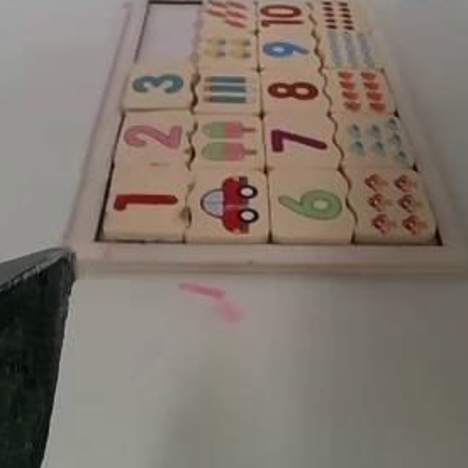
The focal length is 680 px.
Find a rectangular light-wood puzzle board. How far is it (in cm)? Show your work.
Location: (260, 143)
Opposite edges: (94, 135), (424, 135)
Span in the image = 424 - 94 = 330 px
Real span: about 13.0 cm
Distance from the camera = focal length * real span / span in the image = 680 * 13.0 / 330 = 26.8 cm
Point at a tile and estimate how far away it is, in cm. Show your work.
Location: (229, 199)
Opposite edges: (189, 206), (268, 206)
Span in the image = 268 - 189 = 79 px
Real span: about 2.7 cm
Distance from the camera = focal length * real span / span in the image = 680 * 2.7 / 79 = 23.2 cm
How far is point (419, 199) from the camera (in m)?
0.236
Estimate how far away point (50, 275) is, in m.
0.089
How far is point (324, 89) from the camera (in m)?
0.288
